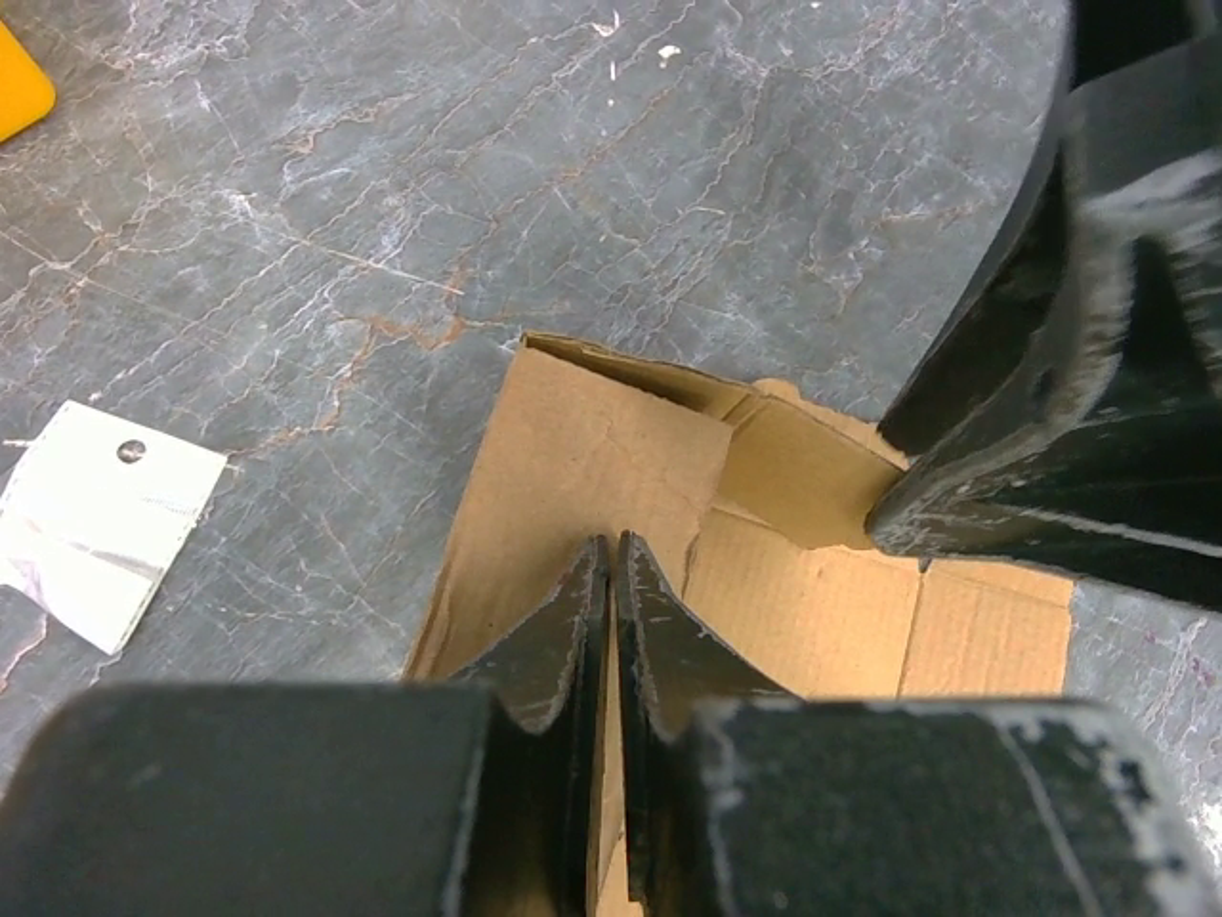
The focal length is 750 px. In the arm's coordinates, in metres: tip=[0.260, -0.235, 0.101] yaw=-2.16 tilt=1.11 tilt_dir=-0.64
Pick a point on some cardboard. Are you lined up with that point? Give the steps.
Cardboard: at (749, 486)
Where the gripper would land, going straight down: (585, 588)
Offset right in the picture ~ 0.042 m
Offset up in the picture ~ 0.025 m
Picture right, in the arm's axes = (cos(yaw), sin(yaw)) = (cos(-2.16), sin(-2.16)) = (-0.556, -0.831)
Picture up, in the arm's axes = (-sin(yaw), cos(yaw)) = (0.831, -0.556)
Move = offset right * picture right + offset up * picture up = 0.042 * (-0.556, -0.831) + 0.025 * (0.831, -0.556) = (-0.003, -0.049) m
Goal = tip + move = (0.260, -0.235) + (-0.003, -0.049) = (0.257, -0.284) m
Length of the move = sqrt((-0.003)**2 + (-0.049)**2) = 0.049 m
Lined up (within 0.02 m)? 0.049 >= 0.02, so no
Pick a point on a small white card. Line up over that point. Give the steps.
Small white card: at (104, 497)
Where the gripper would land, going straight down: (585, 588)
Offset right in the picture ~ -0.145 m
Offset up in the picture ~ 0.026 m
Picture right, in the arm's axes = (cos(yaw), sin(yaw)) = (cos(-2.16), sin(-2.16)) = (-0.556, -0.831)
Picture up, in the arm's axes = (-sin(yaw), cos(yaw)) = (0.831, -0.556)
Move = offset right * picture right + offset up * picture up = -0.145 * (-0.556, -0.831) + 0.026 * (0.831, -0.556) = (0.102, 0.106) m
Goal = tip + move = (0.260, -0.235) + (0.102, 0.106) = (0.362, -0.129) m
Length of the move = sqrt(0.102**2 + 0.106**2) = 0.147 m
Already lined up (within 0.02 m)? 0.147 >= 0.02, so no
